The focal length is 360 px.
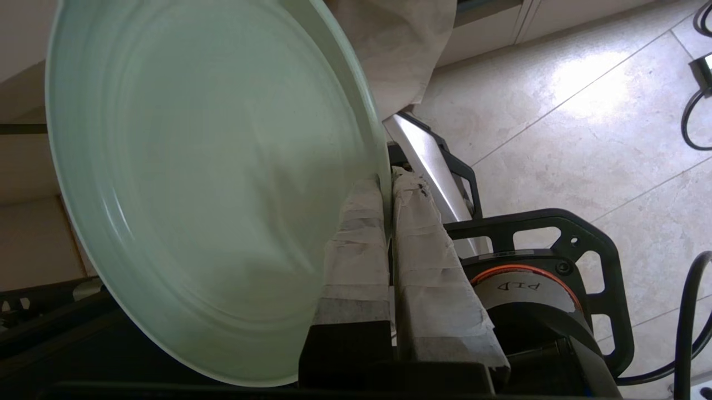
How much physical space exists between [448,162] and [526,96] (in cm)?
34.0

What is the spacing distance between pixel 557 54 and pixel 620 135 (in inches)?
11.06

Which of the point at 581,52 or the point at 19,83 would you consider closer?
the point at 19,83

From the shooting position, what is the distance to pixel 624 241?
1.023 metres

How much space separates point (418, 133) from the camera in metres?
0.894

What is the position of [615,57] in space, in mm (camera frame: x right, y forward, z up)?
(677, 936, 379)

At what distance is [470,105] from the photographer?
1070 millimetres

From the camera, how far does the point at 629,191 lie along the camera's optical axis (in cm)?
99.5

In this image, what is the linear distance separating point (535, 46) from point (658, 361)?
1009 mm

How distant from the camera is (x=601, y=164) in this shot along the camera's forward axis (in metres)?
1.001

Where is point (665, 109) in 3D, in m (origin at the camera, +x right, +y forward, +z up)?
(0.803, 0.928, 0.239)

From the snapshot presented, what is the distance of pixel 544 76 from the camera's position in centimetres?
99.5

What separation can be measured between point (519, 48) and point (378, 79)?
540 millimetres

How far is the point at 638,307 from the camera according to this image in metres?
1.052

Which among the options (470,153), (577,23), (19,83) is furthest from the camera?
(470,153)

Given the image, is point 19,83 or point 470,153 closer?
point 19,83

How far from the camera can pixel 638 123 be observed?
3.127 feet

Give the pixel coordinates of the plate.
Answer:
[212,183]
